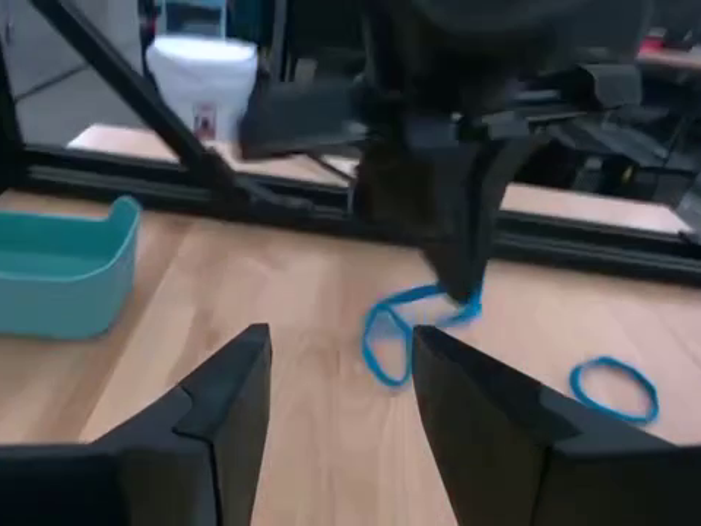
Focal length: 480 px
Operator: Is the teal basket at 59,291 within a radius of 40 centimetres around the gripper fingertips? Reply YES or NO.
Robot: YES
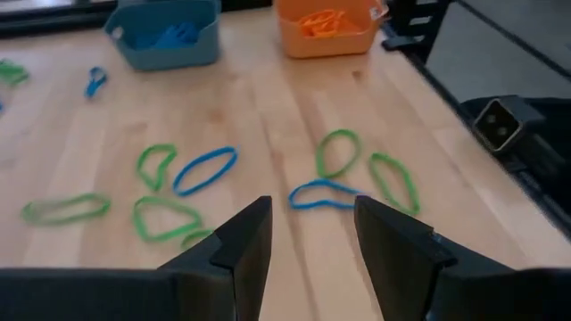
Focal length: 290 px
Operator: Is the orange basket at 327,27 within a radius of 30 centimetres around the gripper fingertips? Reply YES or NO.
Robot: NO
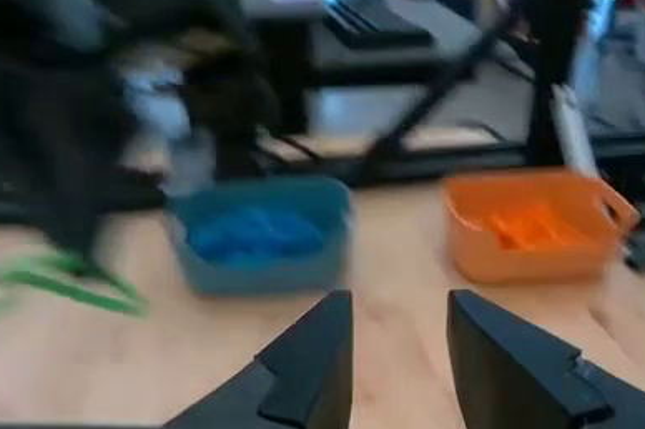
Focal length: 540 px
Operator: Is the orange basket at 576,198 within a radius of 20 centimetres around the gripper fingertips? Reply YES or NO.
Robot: NO
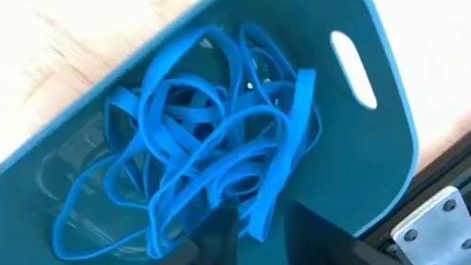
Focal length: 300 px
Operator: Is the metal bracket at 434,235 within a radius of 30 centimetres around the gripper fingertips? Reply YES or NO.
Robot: YES
